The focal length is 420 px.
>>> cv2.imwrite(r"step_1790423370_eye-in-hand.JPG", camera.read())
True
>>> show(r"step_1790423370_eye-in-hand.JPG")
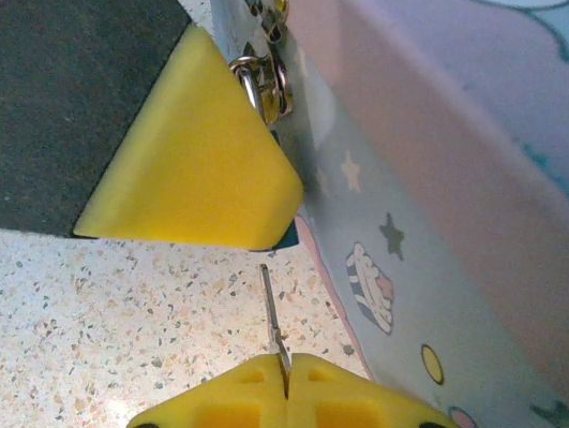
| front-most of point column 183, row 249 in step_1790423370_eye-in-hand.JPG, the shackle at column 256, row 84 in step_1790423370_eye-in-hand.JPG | the shackle at column 256, row 84 in step_1790423370_eye-in-hand.JPG |
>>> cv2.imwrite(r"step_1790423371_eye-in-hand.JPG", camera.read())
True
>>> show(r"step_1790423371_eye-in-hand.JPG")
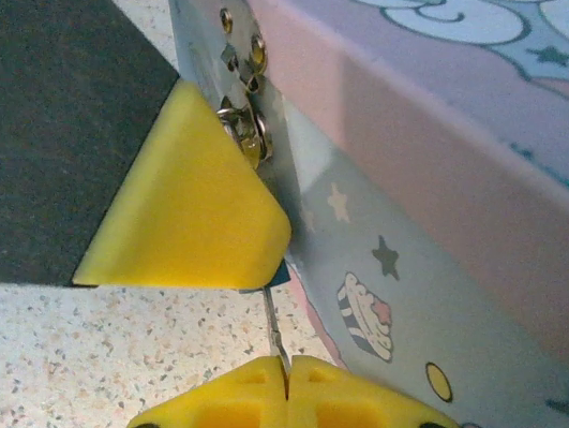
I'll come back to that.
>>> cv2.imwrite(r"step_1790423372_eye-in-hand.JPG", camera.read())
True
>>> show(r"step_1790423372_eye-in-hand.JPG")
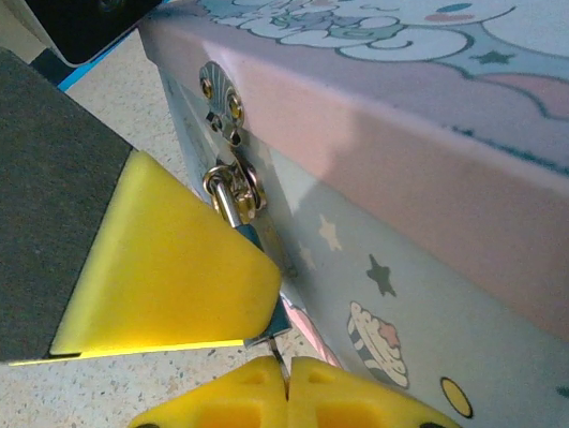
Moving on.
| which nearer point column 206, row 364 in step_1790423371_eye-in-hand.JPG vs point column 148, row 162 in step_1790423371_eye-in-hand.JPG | point column 148, row 162 in step_1790423371_eye-in-hand.JPG |
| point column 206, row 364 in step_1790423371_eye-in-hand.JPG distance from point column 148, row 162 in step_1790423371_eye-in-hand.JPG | 11.6 cm |
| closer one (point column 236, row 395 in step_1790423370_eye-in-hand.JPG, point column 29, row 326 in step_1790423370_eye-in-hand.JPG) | point column 236, row 395 in step_1790423370_eye-in-hand.JPG |
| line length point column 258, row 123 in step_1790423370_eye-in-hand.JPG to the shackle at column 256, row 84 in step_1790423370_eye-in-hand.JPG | 2.2 cm |
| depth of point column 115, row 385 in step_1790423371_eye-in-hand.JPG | 16.2 cm |
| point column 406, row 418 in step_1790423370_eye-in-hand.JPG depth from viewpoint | 6.4 cm |
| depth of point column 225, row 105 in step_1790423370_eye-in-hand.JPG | 6.5 cm |
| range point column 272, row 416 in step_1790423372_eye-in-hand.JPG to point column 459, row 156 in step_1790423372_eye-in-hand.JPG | 4.8 cm |
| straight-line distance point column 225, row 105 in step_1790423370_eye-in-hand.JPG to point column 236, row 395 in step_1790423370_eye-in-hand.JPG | 4.9 cm |
